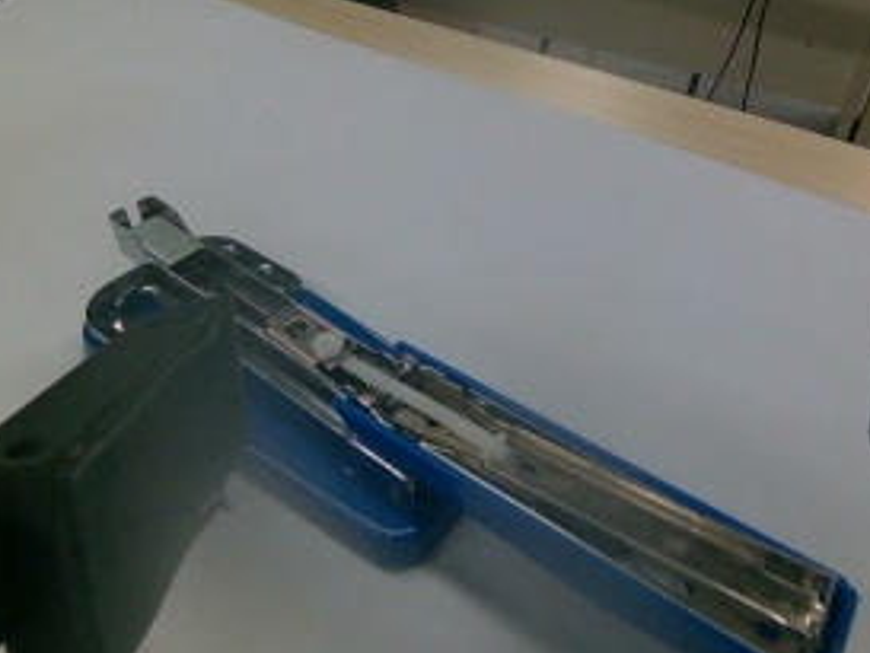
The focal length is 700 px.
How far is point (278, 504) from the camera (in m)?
0.18
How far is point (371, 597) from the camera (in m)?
0.16
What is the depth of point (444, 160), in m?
0.31
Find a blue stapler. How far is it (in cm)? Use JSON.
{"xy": [396, 447], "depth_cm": 15.8}
